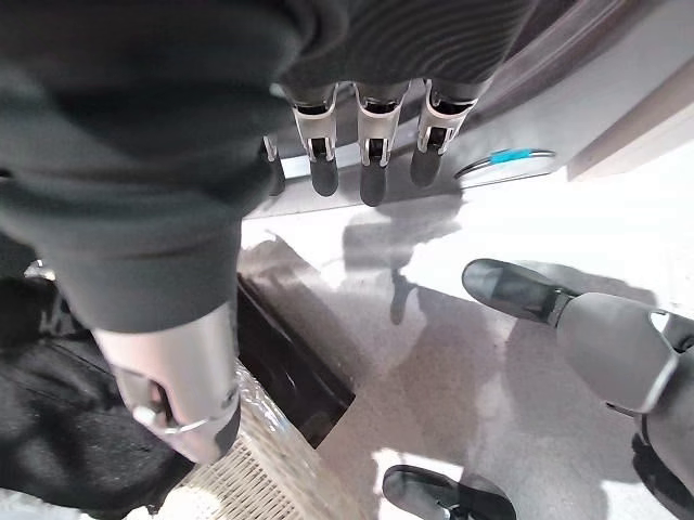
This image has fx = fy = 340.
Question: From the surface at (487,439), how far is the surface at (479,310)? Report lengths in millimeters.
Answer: 192

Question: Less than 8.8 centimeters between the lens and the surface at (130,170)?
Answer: yes

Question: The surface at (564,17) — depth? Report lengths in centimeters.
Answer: 17.1

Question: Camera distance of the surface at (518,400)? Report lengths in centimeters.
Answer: 49.7

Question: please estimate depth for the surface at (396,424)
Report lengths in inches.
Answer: 22.1

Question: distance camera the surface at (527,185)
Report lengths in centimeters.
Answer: 49.2

